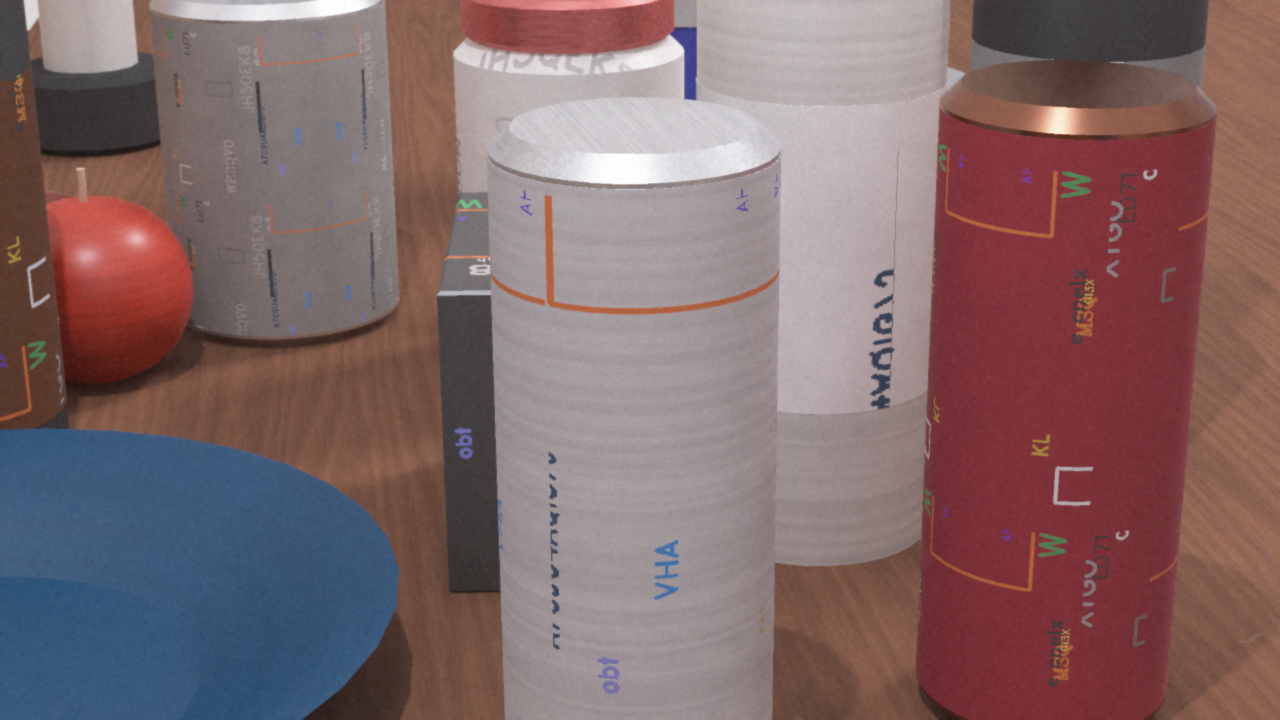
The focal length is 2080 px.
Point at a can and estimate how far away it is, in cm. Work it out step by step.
Location: (1060, 387)
Opposite edges: (928, 386), (1191, 397)
Apparent size = √((1191 - 928)² + (397 - 386)²) = 263 px
Physical size ≈ 5.1 cm
Distance from the camera = focal length · physical size / apparent size = 2080 · 5.1 / 263 = 40.3 cm
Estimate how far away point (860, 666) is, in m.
0.463
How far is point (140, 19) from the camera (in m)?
1.222
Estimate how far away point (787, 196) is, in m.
0.482
